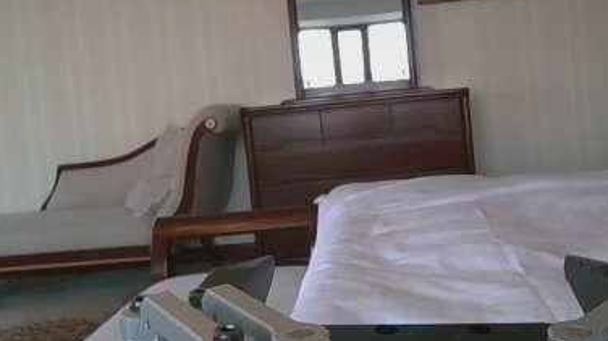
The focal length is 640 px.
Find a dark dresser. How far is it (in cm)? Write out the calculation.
Location: (312, 146)
Edge pixels: (248, 159), (471, 132)
Span in pixels = √((471 - 248)² + (159 - 132)²) = 225 px
Real span ≈ 112.6 cm
Depth = focal length × real span / span in pixels = 640 × 112.6 / 225 = 320.3 cm
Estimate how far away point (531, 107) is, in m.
3.68
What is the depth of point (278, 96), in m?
3.67
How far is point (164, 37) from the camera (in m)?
3.65
